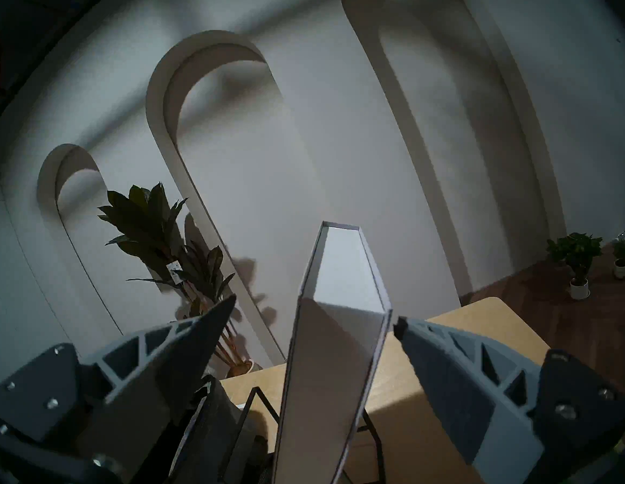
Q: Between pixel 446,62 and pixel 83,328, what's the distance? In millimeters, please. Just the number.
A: 3258
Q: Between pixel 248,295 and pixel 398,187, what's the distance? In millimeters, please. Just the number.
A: 1213
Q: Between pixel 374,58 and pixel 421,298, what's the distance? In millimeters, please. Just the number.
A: 1458
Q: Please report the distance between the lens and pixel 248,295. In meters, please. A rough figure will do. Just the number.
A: 1.83
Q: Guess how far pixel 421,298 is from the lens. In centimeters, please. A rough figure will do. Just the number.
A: 156
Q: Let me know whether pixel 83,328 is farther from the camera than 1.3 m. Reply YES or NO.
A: YES.
